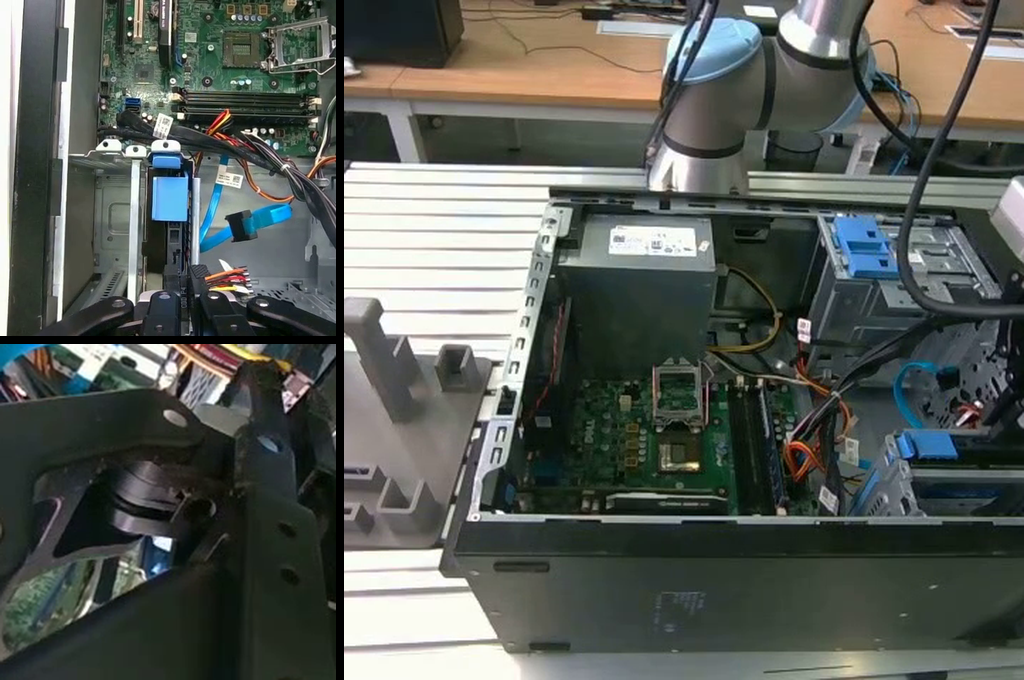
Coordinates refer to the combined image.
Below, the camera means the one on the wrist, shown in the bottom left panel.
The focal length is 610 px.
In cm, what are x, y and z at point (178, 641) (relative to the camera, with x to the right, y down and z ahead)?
(0.1, 1.5, 7.4)

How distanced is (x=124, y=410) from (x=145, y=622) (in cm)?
4.3

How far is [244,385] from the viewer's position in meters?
0.14

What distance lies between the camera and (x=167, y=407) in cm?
11.4

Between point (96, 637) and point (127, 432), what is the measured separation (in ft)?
0.13

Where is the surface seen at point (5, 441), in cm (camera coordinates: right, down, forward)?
(-2.2, -1.0, 8.6)

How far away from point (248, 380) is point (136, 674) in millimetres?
89

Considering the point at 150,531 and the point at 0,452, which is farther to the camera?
the point at 150,531

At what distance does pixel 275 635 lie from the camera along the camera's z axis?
71mm

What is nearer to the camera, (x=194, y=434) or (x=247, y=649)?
(x=247, y=649)

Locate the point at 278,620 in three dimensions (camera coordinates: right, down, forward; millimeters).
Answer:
(13, 13, 73)

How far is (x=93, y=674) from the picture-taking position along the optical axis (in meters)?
0.07

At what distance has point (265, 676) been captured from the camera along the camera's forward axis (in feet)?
0.21

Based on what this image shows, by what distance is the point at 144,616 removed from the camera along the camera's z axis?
0.08 m

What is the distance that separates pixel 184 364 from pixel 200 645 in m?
0.18

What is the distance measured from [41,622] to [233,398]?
1.075 ft

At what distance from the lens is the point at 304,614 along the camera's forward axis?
0.249ft

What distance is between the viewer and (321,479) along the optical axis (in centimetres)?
12.8

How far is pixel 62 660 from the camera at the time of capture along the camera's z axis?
6.7 cm
